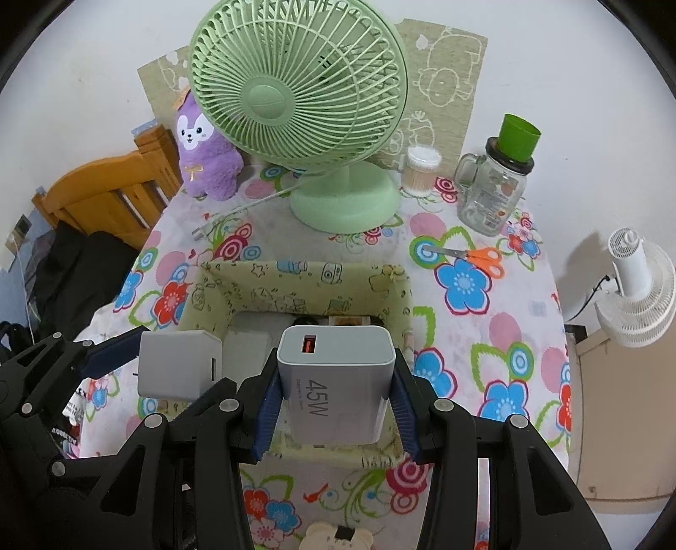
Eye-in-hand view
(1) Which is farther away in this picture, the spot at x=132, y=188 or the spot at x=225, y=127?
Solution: the spot at x=132, y=188
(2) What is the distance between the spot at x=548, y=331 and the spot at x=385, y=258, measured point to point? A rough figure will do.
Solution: 26 cm
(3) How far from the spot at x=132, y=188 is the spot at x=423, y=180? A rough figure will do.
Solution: 67 cm
